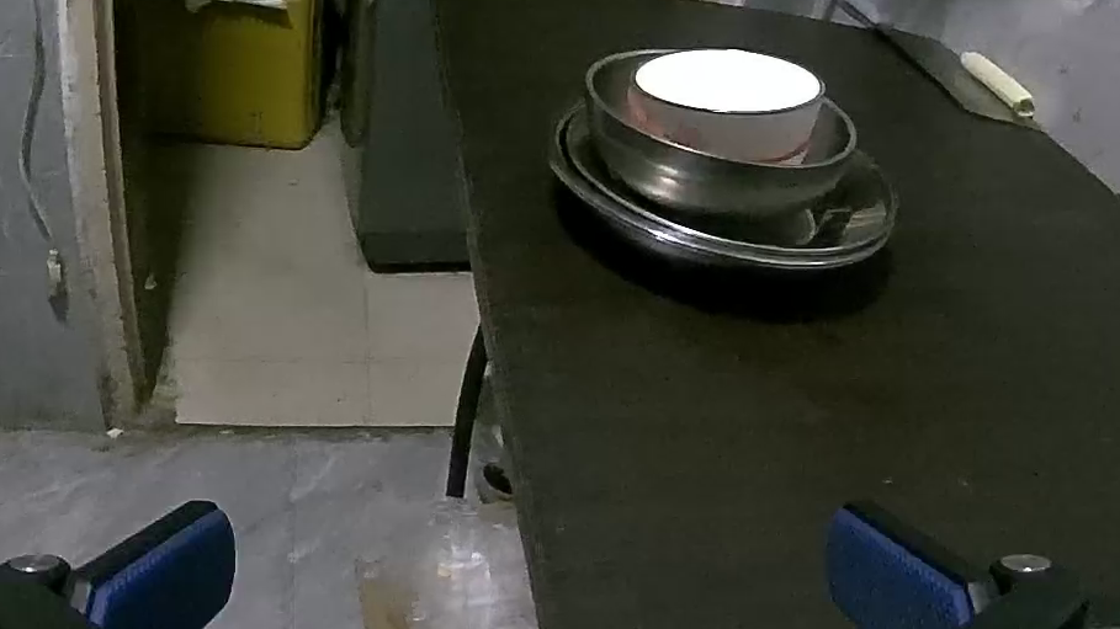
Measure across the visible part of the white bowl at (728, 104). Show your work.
Real span ≈ 8.3 cm
Edges: (633, 85), (817, 119)
Span in the image = √((817 − 633)² + (119 − 85)²) = 187 px
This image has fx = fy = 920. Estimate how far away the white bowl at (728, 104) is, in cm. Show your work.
Distance from the camera = focal length × real span / span in the image = 920 × 8.3 / 187 = 40.8 cm
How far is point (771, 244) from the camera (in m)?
0.381
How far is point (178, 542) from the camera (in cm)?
12.0
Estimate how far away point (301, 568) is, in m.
1.118
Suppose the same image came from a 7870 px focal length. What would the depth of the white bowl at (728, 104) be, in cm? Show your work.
Distance from the camera = focal length × real span / span in the image = 7870 × 8.3 / 187 = 349.3 cm
